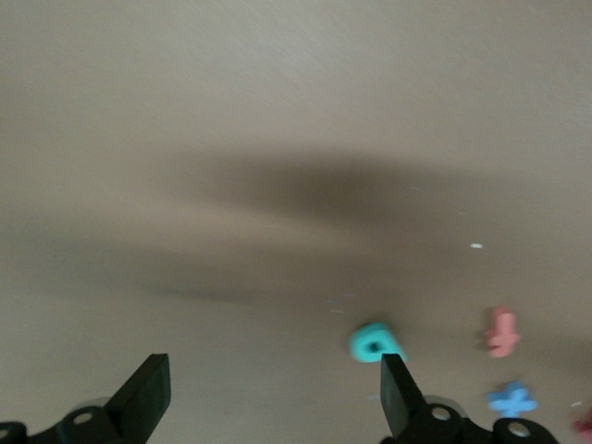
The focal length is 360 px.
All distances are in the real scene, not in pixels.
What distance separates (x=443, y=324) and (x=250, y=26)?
0.21 meters

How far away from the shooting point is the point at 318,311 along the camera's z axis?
23.2 cm

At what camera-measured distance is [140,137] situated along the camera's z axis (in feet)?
0.65

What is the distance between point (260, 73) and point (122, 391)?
156mm

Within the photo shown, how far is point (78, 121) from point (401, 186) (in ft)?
0.60

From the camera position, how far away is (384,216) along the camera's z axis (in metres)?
0.21

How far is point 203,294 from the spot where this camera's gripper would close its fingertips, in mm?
85

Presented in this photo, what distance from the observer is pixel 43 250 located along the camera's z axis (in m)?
0.22

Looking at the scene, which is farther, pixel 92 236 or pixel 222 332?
pixel 222 332

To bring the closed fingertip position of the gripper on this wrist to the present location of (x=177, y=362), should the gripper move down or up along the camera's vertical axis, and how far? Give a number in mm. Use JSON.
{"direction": "down", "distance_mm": 32}

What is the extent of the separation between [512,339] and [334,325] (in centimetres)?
11.5

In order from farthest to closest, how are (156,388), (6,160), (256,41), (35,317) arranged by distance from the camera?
(35,317) > (6,160) > (256,41) > (156,388)

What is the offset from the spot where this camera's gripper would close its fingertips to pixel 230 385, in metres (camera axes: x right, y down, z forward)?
(-0.038, 0.051, 0.089)

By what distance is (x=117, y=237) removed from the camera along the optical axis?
218mm

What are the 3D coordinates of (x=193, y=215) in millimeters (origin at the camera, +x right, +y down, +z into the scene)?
(-62, -6, 213)

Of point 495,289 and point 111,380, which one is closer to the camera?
point 495,289

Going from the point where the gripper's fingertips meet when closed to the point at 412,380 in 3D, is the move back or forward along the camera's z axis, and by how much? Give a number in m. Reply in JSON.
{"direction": "back", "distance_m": 0.039}

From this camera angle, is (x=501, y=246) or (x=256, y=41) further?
(x=501, y=246)

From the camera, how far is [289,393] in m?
0.25

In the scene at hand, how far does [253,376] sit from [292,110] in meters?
0.18

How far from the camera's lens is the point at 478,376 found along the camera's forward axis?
0.25 metres

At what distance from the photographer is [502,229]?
21.2 centimetres

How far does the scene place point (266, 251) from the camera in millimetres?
219

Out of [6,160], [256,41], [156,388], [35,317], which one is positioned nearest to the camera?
[156,388]

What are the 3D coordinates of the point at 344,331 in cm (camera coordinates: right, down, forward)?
(3.0, 7.0, 23.7)

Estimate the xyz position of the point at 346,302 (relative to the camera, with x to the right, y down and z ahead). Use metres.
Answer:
(0.030, 0.049, 0.230)

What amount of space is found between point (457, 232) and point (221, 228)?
0.14 m
